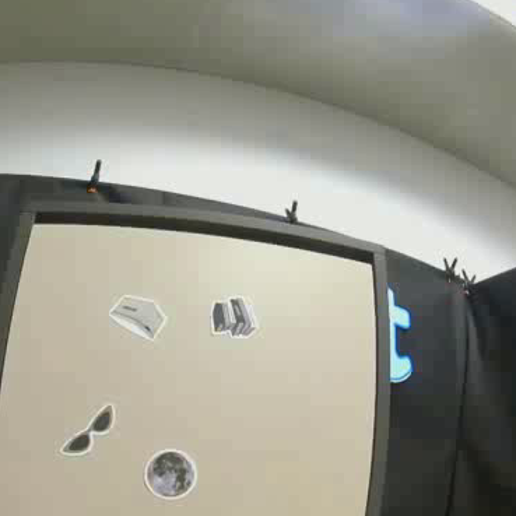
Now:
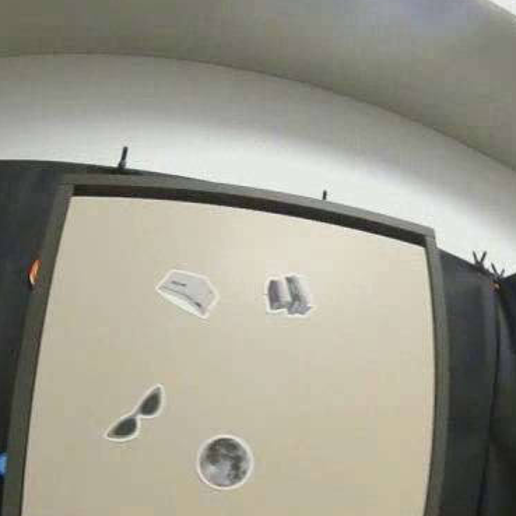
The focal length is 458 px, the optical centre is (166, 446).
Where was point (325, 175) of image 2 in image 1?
[301, 184]
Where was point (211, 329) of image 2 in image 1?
[159, 350]
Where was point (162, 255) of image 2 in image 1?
[115, 280]
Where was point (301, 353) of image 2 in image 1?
[244, 371]
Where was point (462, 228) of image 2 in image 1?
[437, 235]
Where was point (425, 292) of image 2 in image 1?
[369, 309]
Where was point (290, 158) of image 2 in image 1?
[263, 168]
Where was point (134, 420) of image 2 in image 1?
[88, 436]
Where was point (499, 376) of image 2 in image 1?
[469, 381]
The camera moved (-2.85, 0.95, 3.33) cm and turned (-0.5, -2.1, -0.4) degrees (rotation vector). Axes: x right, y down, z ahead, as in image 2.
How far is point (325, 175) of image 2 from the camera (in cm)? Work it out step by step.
In image 1: (301, 184)
Lens distortion: too large to triangulate
Estimated depth ≈ 109.5 cm
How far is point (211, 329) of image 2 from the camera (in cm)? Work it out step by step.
In image 1: (159, 350)
Lens distortion: too large to triangulate
Estimated depth ≈ 36.2 cm
